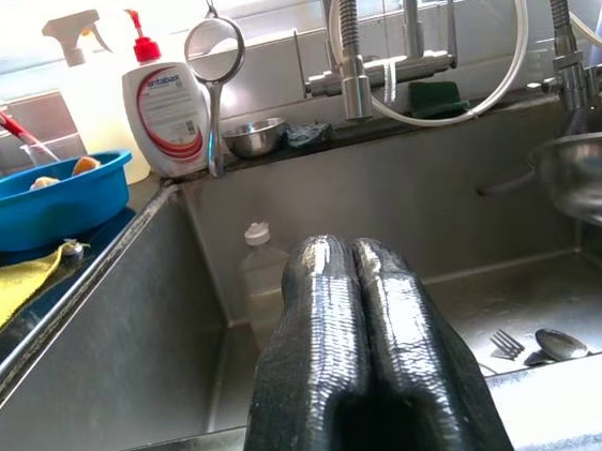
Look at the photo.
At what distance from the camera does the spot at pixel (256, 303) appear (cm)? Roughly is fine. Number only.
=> 53
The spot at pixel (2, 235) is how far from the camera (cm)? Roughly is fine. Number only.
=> 38
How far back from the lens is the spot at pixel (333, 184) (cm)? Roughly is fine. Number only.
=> 56
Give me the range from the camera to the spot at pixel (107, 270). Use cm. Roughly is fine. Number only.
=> 34
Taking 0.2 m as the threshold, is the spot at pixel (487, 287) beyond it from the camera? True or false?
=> True.
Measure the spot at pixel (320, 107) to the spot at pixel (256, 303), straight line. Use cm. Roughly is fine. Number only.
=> 27
